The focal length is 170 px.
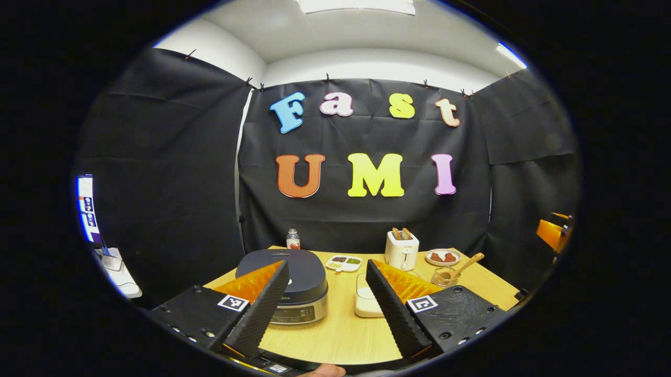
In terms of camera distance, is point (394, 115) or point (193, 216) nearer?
point (193, 216)

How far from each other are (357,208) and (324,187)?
0.791ft

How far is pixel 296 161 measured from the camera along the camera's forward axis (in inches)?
39.06

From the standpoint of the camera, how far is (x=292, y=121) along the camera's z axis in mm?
1009

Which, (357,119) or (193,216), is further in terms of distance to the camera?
(357,119)

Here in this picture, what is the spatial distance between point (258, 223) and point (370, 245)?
28.55 inches

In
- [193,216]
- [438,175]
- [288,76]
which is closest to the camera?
[193,216]

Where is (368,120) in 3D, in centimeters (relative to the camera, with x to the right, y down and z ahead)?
(21.4, -49.7, 94.8)

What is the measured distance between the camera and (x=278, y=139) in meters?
1.027

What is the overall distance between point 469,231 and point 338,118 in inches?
46.50

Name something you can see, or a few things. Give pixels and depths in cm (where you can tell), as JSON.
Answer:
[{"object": "white toaster", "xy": [401, 250], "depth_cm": 58.1}, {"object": "dark grey rice cooker", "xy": [287, 283]}, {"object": "pale wooden table", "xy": [341, 330]}, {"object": "tan wooden spoon", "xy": [471, 261]}]

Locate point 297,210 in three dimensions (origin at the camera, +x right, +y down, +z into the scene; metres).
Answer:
(-0.221, 0.139, 0.972)

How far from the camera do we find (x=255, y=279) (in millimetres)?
100

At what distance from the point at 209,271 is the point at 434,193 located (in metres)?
1.491

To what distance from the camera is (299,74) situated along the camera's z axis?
1.057m

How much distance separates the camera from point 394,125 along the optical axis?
0.919 meters

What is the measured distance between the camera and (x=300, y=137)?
1.010 meters

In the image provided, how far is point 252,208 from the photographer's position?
3.296 ft
